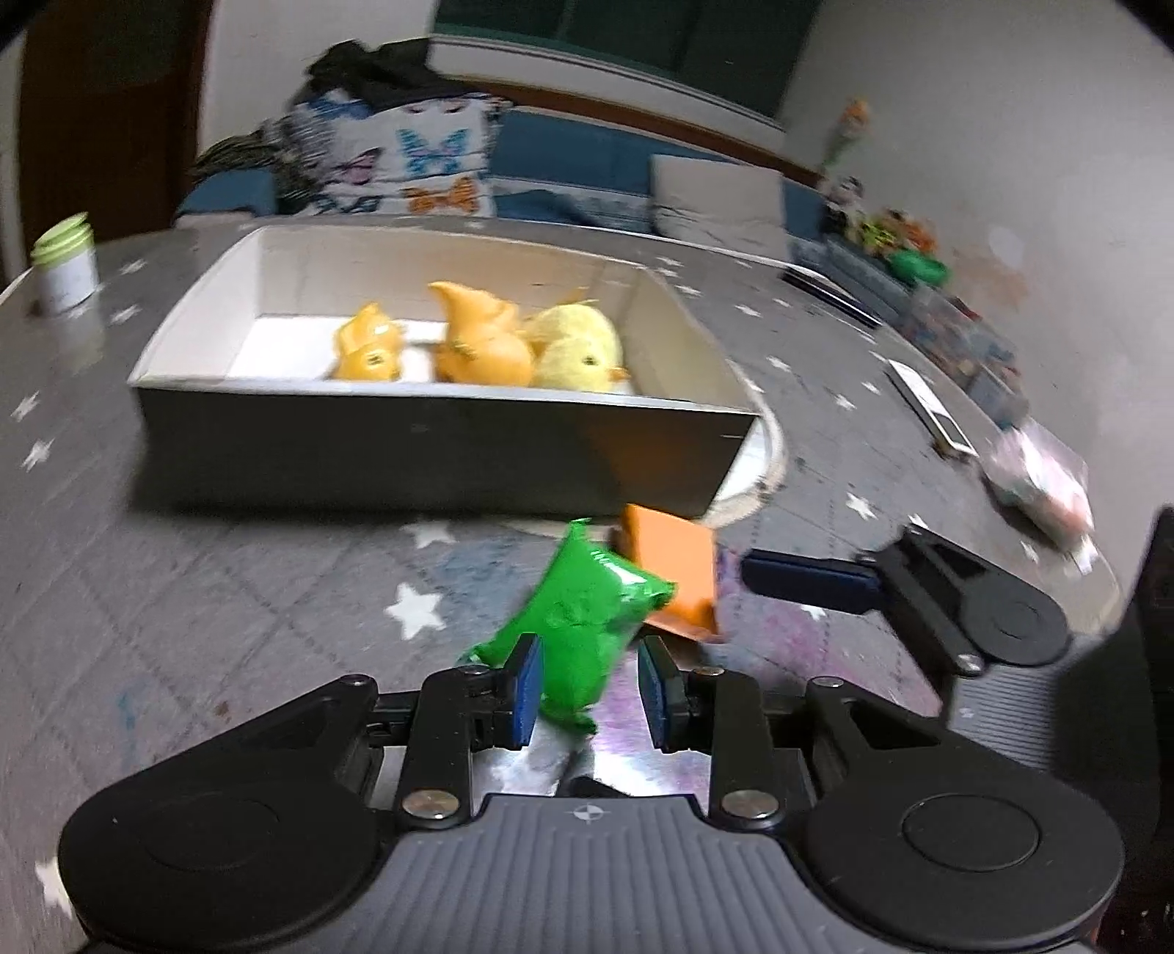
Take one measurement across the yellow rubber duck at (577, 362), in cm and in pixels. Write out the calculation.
True size: about 4.7 cm
Edge pixels: (537, 359), (622, 367)
Size in the image = sqrt((622 - 537)^2 + (367 - 359)^2) = 85 px
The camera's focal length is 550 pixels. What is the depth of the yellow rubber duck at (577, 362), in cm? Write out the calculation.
Distance = focal length * true size / size in the image = 550 * 4.7 / 85 = 30.4 cm
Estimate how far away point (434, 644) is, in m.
0.201
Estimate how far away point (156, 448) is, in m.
0.174
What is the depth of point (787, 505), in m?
0.320
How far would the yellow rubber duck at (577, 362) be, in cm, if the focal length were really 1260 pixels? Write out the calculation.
Distance = focal length * true size / size in the image = 1260 * 4.7 / 85 = 69.7 cm
